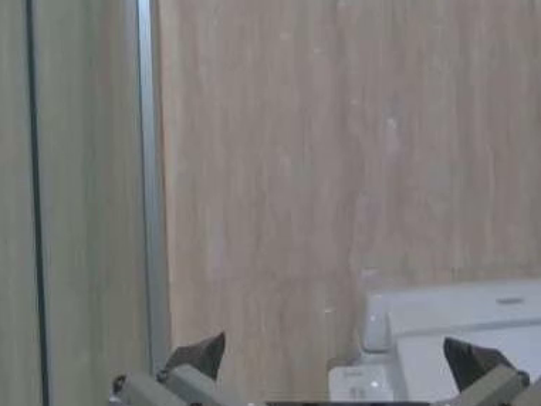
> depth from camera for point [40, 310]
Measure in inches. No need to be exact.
It's 20 inches away.
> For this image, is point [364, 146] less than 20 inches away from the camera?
No.
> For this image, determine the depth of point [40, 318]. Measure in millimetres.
The depth is 510 millimetres.
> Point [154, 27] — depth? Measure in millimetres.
907 millimetres from the camera.
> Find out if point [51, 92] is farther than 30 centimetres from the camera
Yes.
